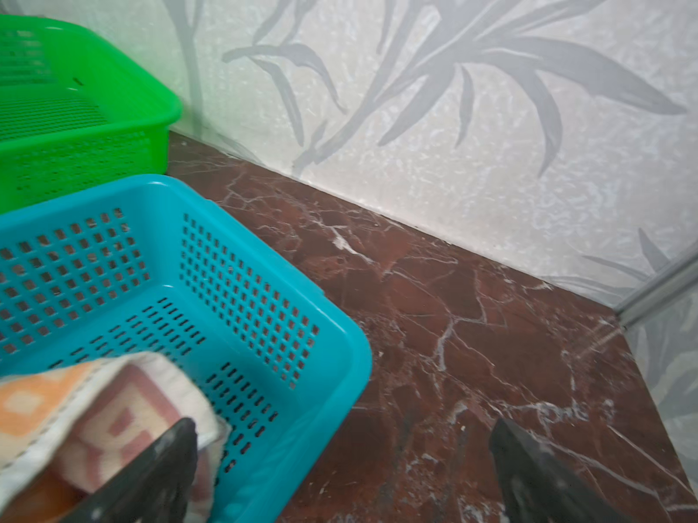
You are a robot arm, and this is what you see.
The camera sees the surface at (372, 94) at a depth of 44 centimeters.
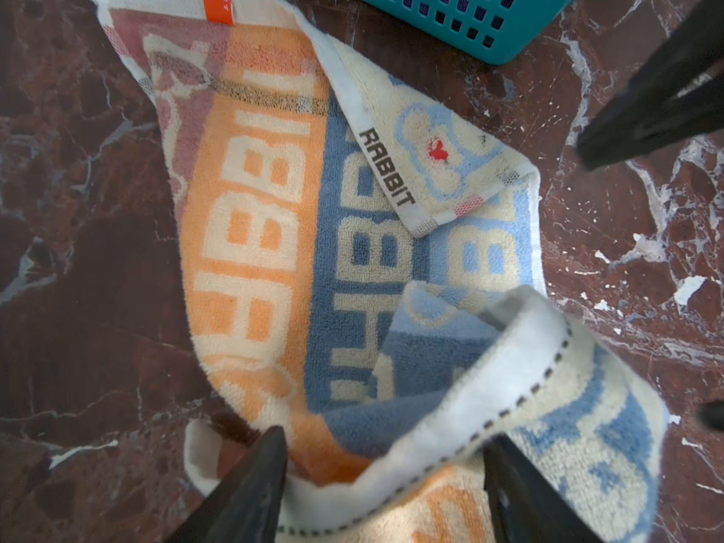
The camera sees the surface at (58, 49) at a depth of 19 centimeters.
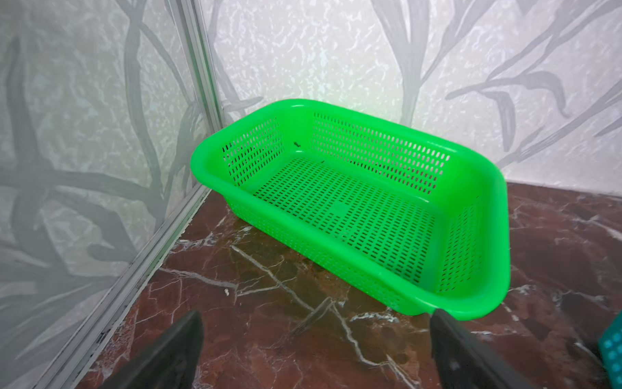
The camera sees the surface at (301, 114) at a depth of 44 centimeters.
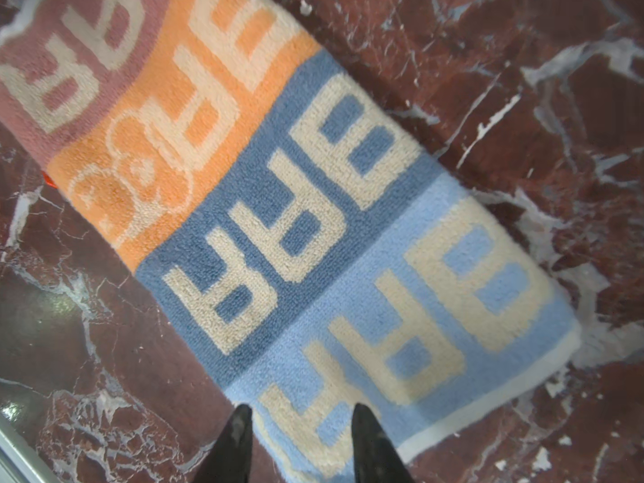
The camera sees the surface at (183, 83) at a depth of 13 centimeters.
